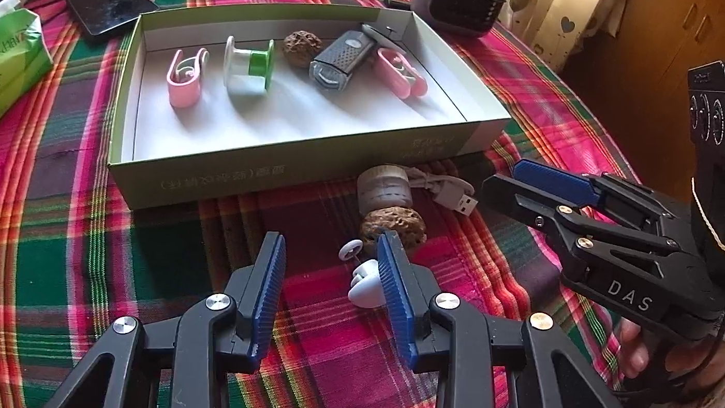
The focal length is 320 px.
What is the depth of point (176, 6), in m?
0.269
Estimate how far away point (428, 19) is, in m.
0.332
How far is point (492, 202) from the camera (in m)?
0.151
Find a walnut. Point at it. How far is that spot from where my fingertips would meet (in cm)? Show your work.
Where the fingertips would meet: at (330, 242), depth: about 13.1 cm
Walnut: at (300, 46), depth: about 21.9 cm
Ahead = object depth - fingertip depth = 21.9 - 13.1 = 8.8 cm
Right of the fingertips: about -2.1 cm
Down from the fingertips: about -11.6 cm
Straight-line distance = sqrt(ahead^2 + right^2 + down^2) = sqrt(8.8^2 + (-2.1)^2 + (-11.6)^2) = 14.7 cm
